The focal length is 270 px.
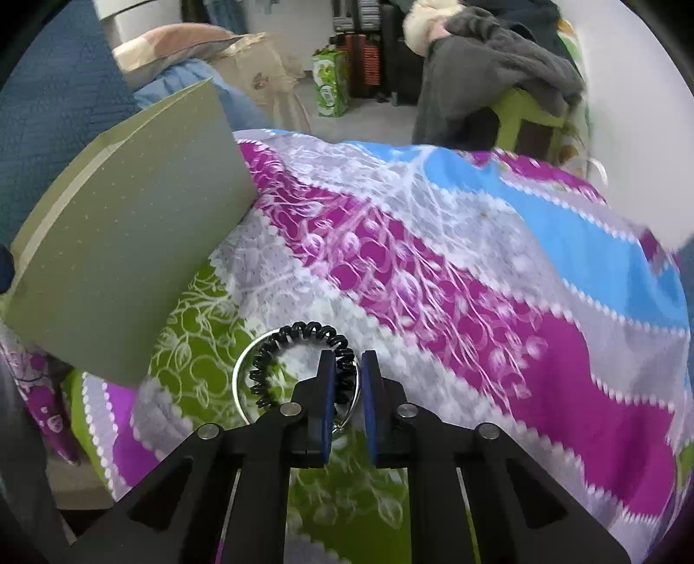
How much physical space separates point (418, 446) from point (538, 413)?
0.302ft

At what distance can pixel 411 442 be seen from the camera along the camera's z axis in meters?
0.07

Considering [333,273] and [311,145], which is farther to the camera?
[311,145]

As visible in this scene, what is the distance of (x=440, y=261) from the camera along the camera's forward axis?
0.16 m

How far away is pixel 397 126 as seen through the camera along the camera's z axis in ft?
3.43

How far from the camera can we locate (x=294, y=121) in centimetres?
66.3

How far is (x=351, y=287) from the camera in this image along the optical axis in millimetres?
150

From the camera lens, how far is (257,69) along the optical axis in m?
0.46

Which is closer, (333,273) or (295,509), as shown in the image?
(295,509)

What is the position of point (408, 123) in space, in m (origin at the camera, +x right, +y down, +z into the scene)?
(0.302, -0.781, 1.054)

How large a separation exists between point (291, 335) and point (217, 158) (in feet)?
0.40

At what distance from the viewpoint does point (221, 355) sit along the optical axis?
127 mm

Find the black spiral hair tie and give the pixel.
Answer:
(304,332)

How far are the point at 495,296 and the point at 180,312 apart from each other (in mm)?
182

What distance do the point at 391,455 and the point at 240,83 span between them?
69.0cm

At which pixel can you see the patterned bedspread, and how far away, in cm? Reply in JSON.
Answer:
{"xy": [477, 278], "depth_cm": 15.1}

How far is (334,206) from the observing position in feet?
0.60

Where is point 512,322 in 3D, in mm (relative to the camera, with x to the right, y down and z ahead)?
(98, 19, 133)

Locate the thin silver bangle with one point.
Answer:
(237,369)

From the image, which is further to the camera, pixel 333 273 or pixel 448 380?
pixel 333 273
